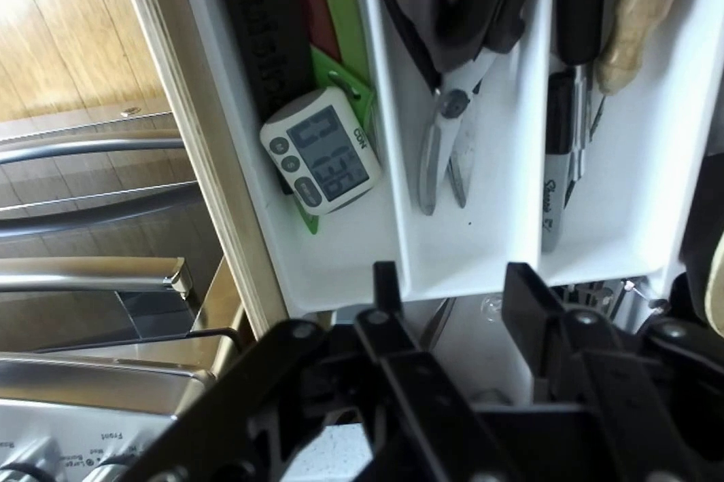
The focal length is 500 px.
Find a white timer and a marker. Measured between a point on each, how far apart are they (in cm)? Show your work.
White timer: at (325, 150), depth: about 33.8 cm
Marker: at (555, 182), depth: about 35.2 cm
Offset across the image: about 16.3 cm
Depth offset = 35.2 - 33.8 = 1.4 cm
Straight-line distance = sqrt(offset across the image^2 + depth offset^2) = sqrt(16.3^2 + 1.4^2) = 16.4 cm
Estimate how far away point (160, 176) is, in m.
1.128
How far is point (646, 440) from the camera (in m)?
0.076
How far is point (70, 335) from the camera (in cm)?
44.7
